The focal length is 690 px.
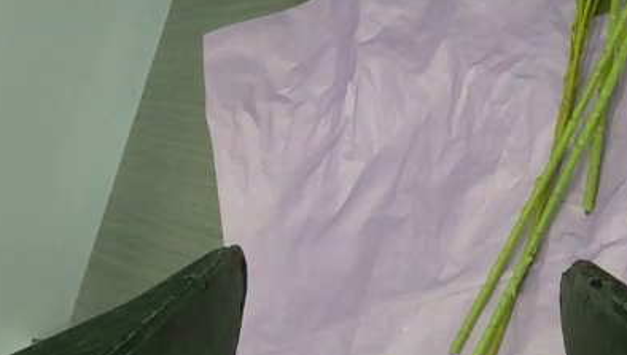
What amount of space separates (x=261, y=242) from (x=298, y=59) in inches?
5.75

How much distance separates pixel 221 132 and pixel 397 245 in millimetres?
201

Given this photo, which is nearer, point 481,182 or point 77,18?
point 481,182

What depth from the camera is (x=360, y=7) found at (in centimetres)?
48.7

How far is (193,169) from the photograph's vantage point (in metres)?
0.66

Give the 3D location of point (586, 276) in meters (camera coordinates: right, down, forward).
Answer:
(0.051, 0.018, 0.122)

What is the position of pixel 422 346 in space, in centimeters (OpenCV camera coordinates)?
(6.3, 9.7, 38.8)

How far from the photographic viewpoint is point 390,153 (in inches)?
17.92

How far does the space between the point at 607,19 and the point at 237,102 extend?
307 millimetres

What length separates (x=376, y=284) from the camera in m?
0.43

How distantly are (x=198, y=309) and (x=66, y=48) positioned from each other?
2.544 feet

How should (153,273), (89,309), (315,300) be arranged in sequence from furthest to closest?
(89,309), (153,273), (315,300)

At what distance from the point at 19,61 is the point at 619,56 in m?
0.68

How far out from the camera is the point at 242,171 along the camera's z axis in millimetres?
555

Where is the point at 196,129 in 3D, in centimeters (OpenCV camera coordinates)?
(-10.9, -4.5, 68.1)

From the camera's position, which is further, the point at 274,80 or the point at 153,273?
the point at 153,273

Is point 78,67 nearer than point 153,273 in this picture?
No

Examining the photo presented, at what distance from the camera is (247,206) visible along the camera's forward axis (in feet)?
1.80

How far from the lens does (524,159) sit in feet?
1.20

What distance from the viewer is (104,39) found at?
0.85 metres

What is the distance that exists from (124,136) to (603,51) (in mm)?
673

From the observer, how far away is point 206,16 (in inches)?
28.94

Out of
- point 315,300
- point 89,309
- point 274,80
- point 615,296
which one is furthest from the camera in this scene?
point 89,309
